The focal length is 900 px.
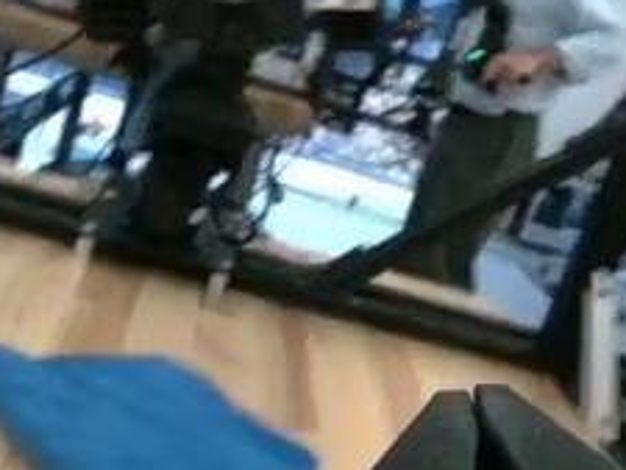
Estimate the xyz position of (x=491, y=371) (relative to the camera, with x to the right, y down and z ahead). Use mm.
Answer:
(156, 119, 773)

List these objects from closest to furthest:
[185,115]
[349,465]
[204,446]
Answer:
[204,446]
[349,465]
[185,115]

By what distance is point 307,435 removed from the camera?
56.0 cm

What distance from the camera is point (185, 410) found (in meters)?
0.516

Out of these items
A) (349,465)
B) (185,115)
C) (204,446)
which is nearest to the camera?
(204,446)

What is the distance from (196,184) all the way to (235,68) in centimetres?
10.3

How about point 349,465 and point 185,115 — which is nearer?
point 349,465

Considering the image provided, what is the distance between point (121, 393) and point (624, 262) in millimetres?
495

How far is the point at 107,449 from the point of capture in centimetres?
45.3

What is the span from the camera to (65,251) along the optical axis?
72.4 cm

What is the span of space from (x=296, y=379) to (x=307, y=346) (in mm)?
68

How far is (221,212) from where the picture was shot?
29.85 inches

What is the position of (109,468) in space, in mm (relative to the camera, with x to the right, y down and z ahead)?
(-97, 113, 438)

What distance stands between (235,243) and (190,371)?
0.220 m

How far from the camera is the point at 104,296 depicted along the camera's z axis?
2.200 feet

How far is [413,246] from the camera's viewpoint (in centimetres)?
77.1

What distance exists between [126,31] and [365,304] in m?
0.324

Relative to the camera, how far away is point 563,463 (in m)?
0.080

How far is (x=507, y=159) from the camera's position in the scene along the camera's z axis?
2.432m

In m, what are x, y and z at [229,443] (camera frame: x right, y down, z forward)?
(-0.045, 0.115, 0.497)

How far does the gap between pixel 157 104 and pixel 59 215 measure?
0.437 feet

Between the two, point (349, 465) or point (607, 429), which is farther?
point (607, 429)

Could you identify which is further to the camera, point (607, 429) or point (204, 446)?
point (607, 429)
